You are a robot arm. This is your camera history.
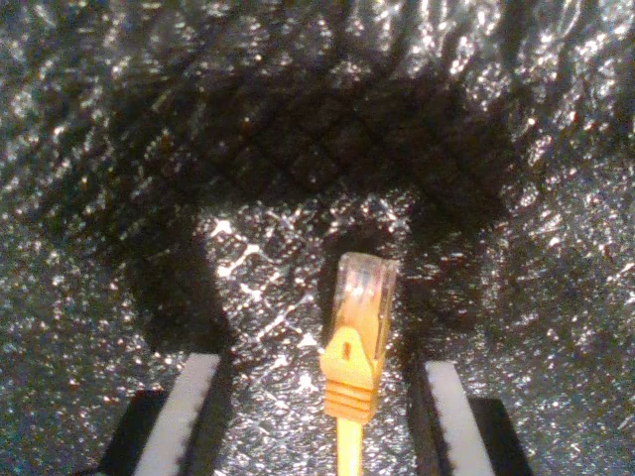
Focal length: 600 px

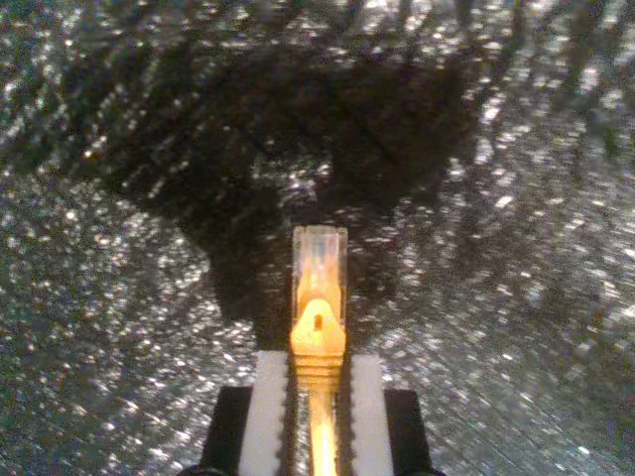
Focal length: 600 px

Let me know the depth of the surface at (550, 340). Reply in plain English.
Estimated at 17.0 cm.
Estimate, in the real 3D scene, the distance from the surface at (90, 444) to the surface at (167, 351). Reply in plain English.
Close to 3.8 cm.
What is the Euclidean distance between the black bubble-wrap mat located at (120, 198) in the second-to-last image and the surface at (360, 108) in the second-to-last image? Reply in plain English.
It comes to 5.3 cm.
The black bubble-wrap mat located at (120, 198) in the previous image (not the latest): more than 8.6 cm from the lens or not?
Yes.
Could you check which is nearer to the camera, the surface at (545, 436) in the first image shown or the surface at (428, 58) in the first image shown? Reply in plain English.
Looks like the surface at (428, 58) in the first image shown.
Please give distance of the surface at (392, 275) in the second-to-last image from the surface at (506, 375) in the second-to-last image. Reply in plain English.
Approximately 5.1 cm.
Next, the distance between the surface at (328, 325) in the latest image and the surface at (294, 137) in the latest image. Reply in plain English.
I'd say 4.1 cm.
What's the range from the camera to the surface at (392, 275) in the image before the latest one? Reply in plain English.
Estimated at 13.1 cm.
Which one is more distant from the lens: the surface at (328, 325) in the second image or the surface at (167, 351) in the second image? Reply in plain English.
The surface at (167, 351) in the second image is deeper.
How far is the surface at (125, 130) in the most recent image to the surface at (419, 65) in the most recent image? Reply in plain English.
approx 6.2 cm
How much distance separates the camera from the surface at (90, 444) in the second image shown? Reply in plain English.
Roughly 16.7 cm from the viewpoint.
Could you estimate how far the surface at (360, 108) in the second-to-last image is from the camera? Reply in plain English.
Somewhere near 12.2 cm.
